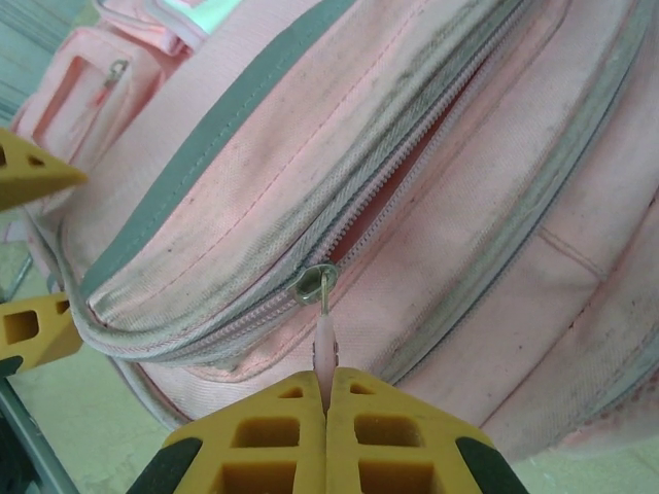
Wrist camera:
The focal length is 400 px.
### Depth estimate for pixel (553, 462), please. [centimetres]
It's roughly 18.2 cm from the lens.

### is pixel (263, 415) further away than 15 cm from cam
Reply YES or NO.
NO

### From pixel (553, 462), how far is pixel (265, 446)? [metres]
Approximately 0.169 m.

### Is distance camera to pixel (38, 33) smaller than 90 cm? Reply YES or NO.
YES

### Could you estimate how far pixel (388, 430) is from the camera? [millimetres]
The camera is 73 mm from pixel (388, 430).

